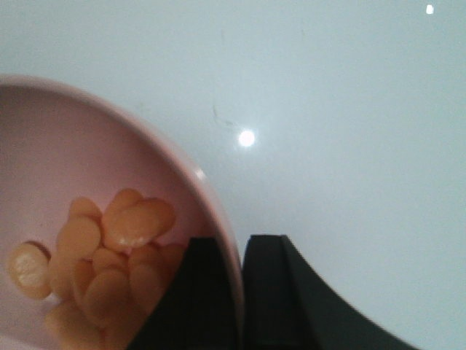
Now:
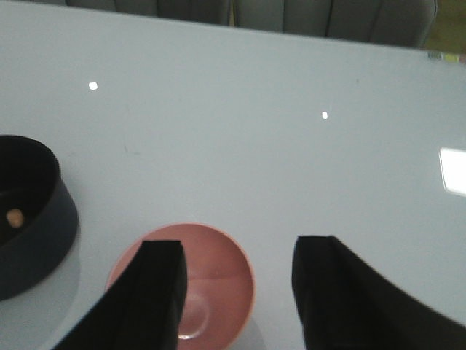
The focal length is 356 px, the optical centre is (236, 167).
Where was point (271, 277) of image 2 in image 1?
out of view
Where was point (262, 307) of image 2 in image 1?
out of view
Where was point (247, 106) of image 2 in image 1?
[402, 67]
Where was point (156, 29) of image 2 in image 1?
out of view
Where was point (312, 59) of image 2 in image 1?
out of view
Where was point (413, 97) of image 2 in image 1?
out of view
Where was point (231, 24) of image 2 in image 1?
out of view
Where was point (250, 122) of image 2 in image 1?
[403, 101]
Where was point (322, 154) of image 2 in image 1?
out of view
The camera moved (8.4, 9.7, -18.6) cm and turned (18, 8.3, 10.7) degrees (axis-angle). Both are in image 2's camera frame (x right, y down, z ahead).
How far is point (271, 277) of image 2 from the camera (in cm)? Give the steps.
Same point in image 1: out of view, so can't triangulate
Depth ≈ 38.6 cm
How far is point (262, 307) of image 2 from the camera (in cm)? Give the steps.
Same point in image 1: out of view, so can't triangulate
Depth ≈ 36.4 cm
